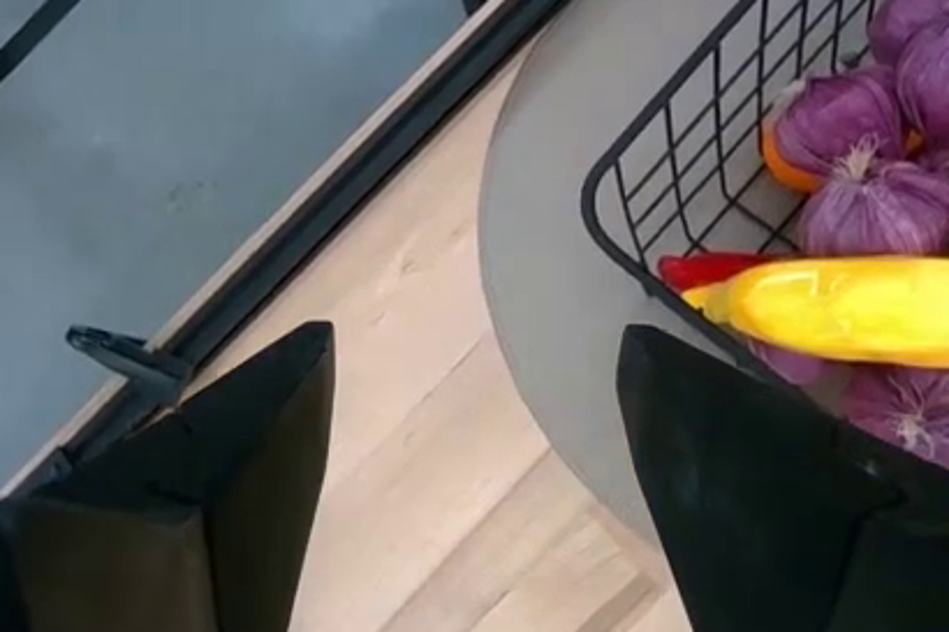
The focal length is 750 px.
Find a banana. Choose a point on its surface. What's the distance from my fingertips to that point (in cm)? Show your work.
Where the fingertips would meet: pixel (478, 364), depth ≈ 11.0 cm
Banana: pixel (924, 309), depth ≈ 22.6 cm
Ahead = object depth - fingertip depth = 22.6 - 11.0 = 11.6 cm
Right of the fingertips ≈ 14.7 cm
Down from the fingertips ≈ 0.4 cm
Total distance = √(ahead² + right² + down²) = √(11.6² + 14.7² + 0.4²) = 18.7 cm
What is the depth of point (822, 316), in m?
0.237
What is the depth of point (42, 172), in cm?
142.3
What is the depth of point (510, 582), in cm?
35.1
